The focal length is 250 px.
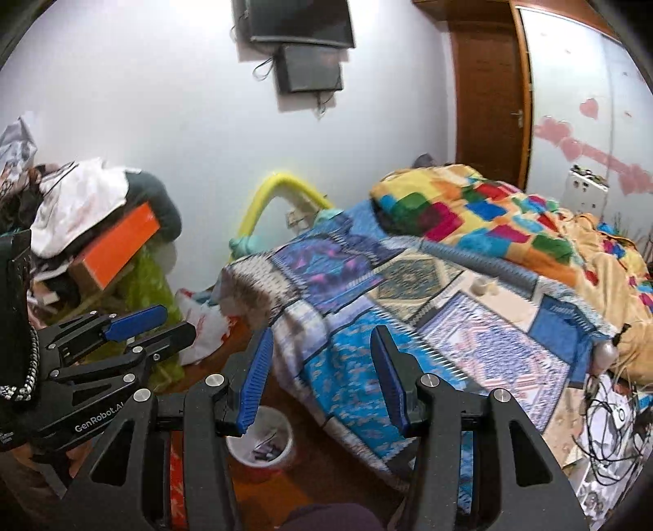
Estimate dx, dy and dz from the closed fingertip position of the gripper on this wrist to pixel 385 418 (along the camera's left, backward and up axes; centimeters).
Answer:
(-11.4, -24.0, -21.9)

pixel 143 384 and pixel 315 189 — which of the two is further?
pixel 315 189

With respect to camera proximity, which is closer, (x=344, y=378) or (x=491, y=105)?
(x=344, y=378)

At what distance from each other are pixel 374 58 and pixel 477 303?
5.914 feet

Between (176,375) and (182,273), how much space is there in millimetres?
508

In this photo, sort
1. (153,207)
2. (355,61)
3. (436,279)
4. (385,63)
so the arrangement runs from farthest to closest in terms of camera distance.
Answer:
(385,63)
(355,61)
(153,207)
(436,279)

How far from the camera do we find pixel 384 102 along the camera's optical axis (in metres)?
1.550

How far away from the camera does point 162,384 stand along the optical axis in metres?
0.823

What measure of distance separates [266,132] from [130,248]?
2.992ft

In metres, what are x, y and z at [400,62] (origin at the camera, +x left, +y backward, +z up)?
(-0.668, -1.461, 1.701)

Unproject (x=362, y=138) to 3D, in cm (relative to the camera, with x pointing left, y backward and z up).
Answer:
(-30.5, -156.2, 91.6)

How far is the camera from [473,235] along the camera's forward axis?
0.659 metres

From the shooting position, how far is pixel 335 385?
429 mm

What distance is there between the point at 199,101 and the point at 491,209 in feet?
4.231

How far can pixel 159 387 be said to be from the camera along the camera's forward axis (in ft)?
2.678

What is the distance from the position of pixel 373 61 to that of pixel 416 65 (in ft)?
2.161

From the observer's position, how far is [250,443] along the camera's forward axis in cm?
64.6

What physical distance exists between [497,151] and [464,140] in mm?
427

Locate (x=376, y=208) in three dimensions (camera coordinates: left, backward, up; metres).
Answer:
(-0.226, -0.944, 0.239)

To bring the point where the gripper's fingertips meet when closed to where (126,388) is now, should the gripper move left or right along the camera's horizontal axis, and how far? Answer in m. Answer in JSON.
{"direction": "left", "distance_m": 0.087}

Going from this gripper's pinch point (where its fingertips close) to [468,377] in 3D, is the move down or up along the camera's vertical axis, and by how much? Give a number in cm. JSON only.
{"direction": "down", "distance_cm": 14.3}

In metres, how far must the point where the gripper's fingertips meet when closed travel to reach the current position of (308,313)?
0.370

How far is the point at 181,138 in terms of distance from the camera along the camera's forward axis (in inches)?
34.49

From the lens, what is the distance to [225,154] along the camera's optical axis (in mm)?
1046

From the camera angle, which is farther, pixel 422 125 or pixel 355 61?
pixel 422 125

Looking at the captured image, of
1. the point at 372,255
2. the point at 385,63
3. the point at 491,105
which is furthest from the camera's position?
the point at 491,105

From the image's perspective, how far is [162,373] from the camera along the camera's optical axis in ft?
2.663
